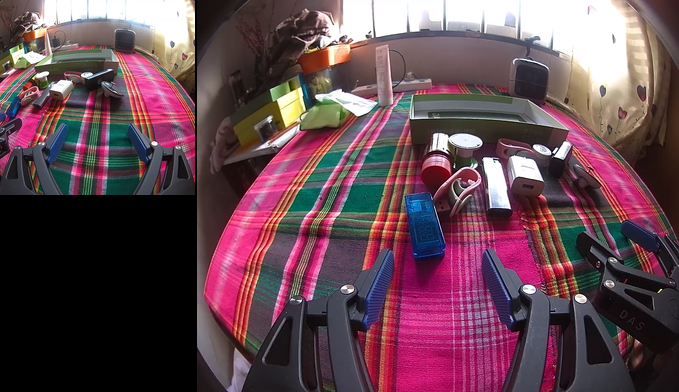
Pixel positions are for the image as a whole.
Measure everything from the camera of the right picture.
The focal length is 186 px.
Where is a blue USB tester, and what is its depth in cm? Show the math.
Position in the image: (424, 224)
Edges: (409, 228), (439, 222)
Size in pixels = sqrt((439 - 409)^2 + (228 - 222)^2) = 31 px
Actual size ≈ 2.2 cm
Distance from the camera = focal length * actual size / size in pixels = 186 * 2.2 / 31 = 13.2 cm
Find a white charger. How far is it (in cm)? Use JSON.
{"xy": [525, 176], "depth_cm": 15.6}
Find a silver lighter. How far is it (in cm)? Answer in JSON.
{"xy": [495, 185], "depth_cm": 16.4}
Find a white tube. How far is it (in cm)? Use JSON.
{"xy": [384, 75], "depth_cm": 31.5}
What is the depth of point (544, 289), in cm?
10.5
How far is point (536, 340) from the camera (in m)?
0.044
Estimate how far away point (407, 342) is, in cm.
8.6
